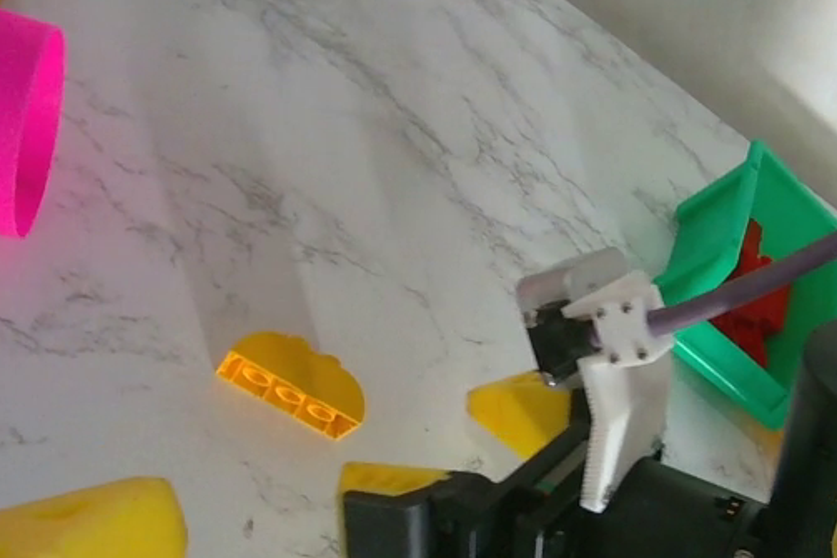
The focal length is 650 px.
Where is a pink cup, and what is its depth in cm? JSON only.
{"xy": [17, 52], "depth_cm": 22.0}
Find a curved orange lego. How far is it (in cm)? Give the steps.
Location: (277, 368)
Endpoints: (237, 344), (363, 414)
Size in the image = sqrt((363 - 237)**2 + (414 - 344)**2) = 144 px
Actual size ~ 6.1 cm
Distance from the camera = focal length * actual size / size in the image = 650 * 6.1 / 144 = 27.5 cm
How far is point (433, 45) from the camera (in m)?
0.45
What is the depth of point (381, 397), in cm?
33.1
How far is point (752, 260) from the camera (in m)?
0.47
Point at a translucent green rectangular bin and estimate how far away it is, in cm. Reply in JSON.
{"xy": [706, 210], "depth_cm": 49.9}
